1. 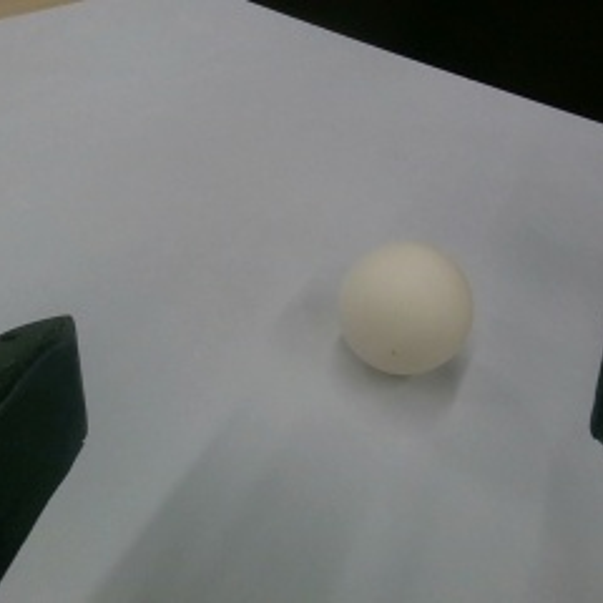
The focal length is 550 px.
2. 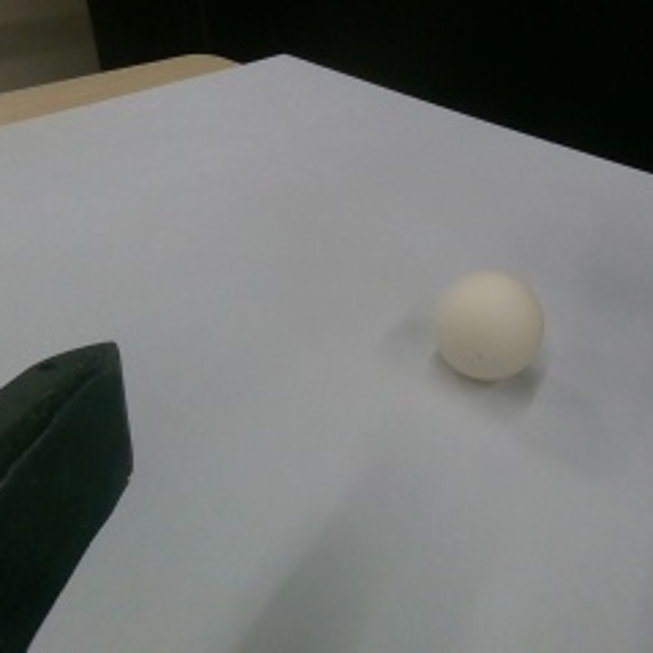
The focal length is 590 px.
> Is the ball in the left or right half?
right
